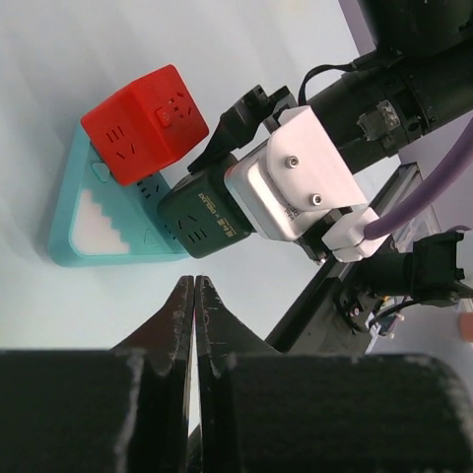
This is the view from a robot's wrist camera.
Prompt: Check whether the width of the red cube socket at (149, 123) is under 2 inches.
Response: nope

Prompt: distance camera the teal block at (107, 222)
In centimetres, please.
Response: 28.6 centimetres

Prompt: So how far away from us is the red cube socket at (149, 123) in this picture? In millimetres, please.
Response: 245 millimetres

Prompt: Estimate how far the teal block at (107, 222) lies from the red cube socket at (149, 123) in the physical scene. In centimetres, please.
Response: 8.2 centimetres

